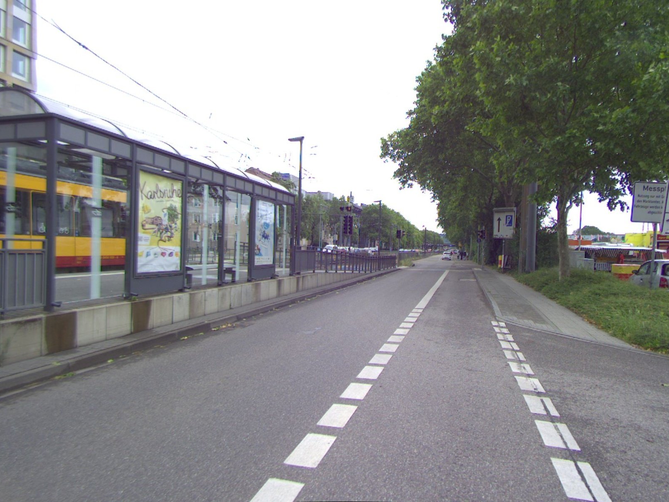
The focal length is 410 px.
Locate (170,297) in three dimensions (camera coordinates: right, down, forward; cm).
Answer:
(-308, 85, 782)

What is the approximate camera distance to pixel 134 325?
700cm

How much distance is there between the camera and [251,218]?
11019 mm

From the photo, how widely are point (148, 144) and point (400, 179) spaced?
2676 centimetres

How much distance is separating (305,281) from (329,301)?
304 centimetres

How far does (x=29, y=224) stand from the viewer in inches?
524

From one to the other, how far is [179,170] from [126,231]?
1738 millimetres

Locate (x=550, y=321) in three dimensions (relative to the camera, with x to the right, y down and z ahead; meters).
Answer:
(4.55, 1.43, 8.54)

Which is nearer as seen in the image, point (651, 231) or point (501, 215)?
point (651, 231)

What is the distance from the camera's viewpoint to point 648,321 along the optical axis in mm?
7576

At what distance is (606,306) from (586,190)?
12.6 metres

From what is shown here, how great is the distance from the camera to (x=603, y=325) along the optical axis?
837cm

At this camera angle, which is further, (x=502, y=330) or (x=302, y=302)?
(x=302, y=302)

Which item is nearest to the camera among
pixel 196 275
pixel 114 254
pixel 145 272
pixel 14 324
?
pixel 14 324

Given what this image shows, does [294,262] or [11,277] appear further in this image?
[294,262]

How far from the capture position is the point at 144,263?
742 cm

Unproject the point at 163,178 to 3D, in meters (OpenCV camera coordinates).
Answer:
(-3.23, -1.31, 7.87)

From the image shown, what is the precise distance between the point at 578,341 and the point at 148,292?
7699 mm

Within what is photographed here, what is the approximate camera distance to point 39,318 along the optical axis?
543 cm

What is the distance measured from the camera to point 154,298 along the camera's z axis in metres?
7.39

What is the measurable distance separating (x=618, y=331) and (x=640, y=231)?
69620 millimetres

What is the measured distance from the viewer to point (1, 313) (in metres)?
5.08

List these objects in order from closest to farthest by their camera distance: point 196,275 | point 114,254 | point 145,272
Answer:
point 145,272 < point 196,275 < point 114,254
